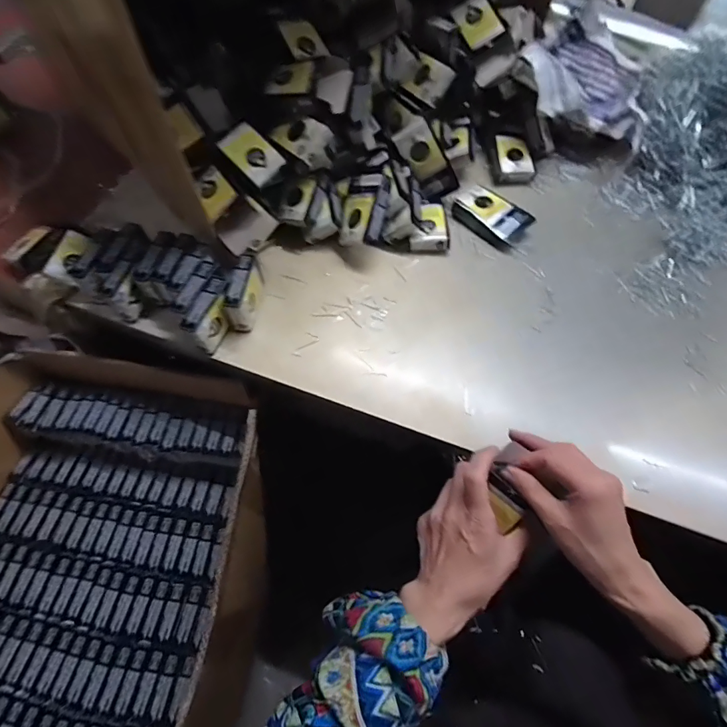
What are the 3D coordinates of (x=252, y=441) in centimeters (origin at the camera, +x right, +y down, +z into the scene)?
(-13.1, 9.2, 50.2)

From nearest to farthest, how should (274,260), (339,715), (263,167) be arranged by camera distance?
(339,715)
(263,167)
(274,260)

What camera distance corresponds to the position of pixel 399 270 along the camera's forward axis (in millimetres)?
539

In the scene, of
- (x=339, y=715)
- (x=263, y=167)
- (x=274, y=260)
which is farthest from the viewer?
(x=274, y=260)

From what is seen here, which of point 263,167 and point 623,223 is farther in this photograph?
point 623,223

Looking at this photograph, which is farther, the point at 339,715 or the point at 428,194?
the point at 428,194

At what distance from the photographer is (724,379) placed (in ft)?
1.525

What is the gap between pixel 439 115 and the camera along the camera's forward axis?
1.987 ft

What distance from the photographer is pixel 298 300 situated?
529mm

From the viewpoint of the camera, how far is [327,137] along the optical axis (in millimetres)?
494

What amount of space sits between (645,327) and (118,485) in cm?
71.5

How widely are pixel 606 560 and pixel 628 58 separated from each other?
67.5 cm

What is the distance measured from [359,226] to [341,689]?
0.462 m

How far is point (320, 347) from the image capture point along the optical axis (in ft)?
1.648

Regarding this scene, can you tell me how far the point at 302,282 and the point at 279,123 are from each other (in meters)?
0.190

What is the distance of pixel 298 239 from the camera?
0.560 m

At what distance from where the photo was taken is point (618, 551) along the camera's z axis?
1.063 feet

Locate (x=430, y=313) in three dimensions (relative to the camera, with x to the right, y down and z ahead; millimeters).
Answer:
(84, -62, 527)

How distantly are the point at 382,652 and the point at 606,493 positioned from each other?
0.688 feet

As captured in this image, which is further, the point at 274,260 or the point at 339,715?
the point at 274,260

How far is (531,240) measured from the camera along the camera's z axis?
1.826 ft

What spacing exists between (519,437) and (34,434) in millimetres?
623

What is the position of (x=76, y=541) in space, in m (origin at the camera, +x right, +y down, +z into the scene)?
(-0.383, 0.238, 0.566)
